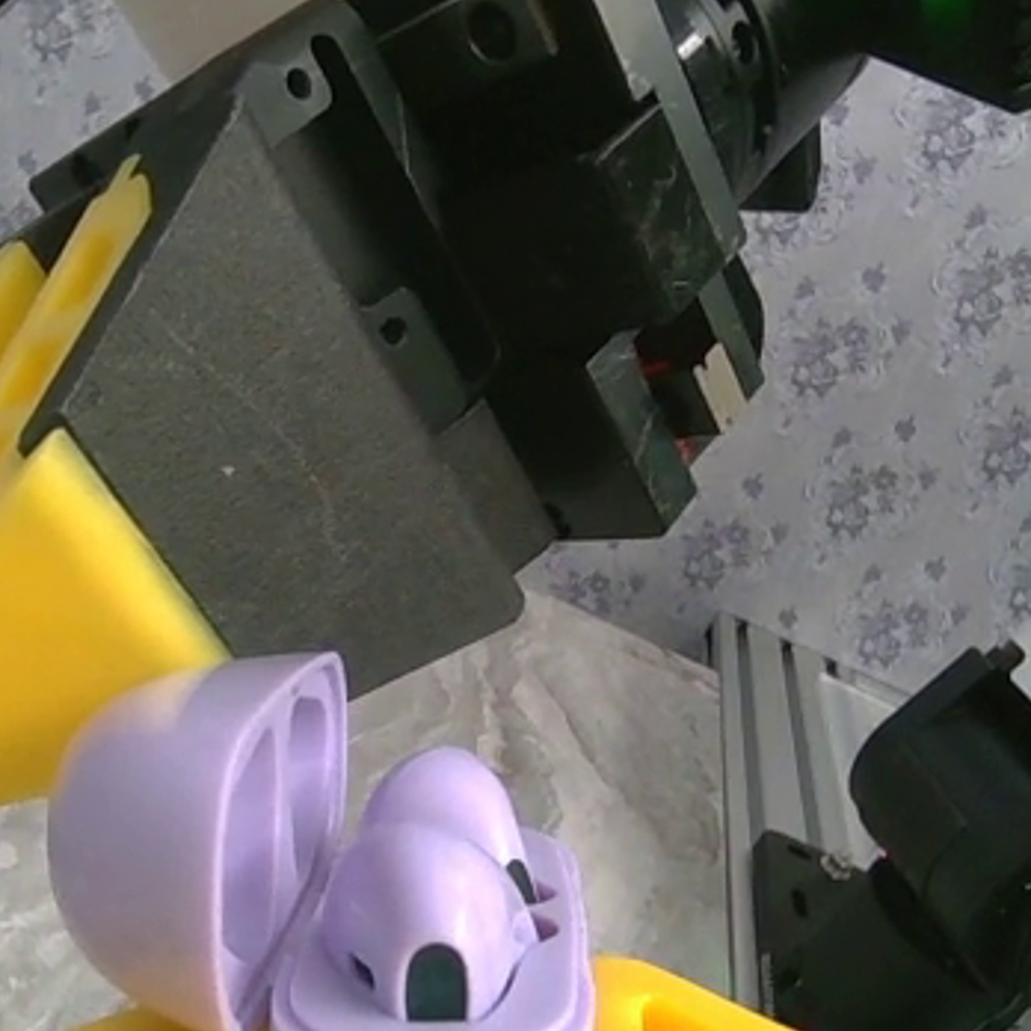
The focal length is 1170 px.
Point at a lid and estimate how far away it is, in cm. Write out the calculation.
Position in the image: (194, 828)
Opposite edges: (197, 674), (197, 1029)
Size in the image = 1029 − 674 = 355 px
Physical size ≈ 2.1 cm
Distance = focal length × physical size ÷ size in the image = 1170 × 2.1 ÷ 355 = 6.9 cm
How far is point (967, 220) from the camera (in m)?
0.572
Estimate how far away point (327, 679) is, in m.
0.083
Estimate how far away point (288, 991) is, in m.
0.066
